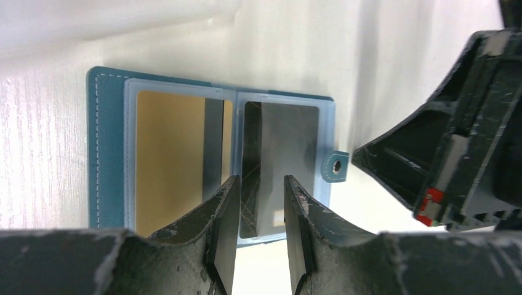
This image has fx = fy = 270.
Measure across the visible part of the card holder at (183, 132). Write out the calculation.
Actual size ≈ 15.9 cm
Opposite edges: (88, 146), (341, 180)
Size in pixels = √((341 − 88)² + (180 − 146)²) = 255 px
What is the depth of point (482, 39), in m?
0.126
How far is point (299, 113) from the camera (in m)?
0.174
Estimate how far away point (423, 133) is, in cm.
16.4
